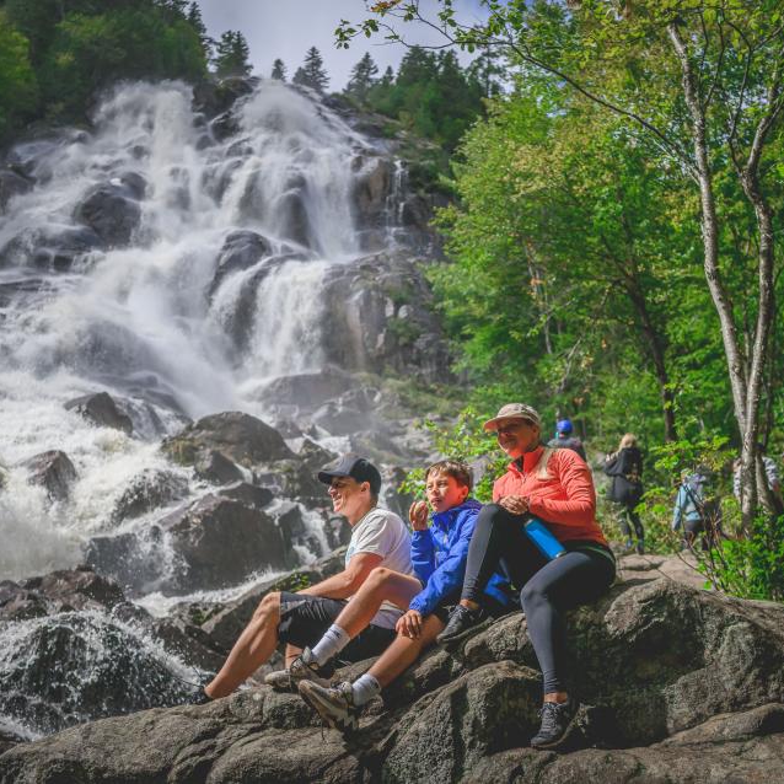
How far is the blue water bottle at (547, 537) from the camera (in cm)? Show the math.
Edges: (527, 519), (559, 556)
Actual size ≈ 27.3 cm
Size in pixels = √((559 − 527)² + (556 − 519)²) = 49 px
Focal length ≈ 680 px
Distance from the camera = focal length × actual size / size in pixels = 680 × 27.3 / 49 = 378.9 cm
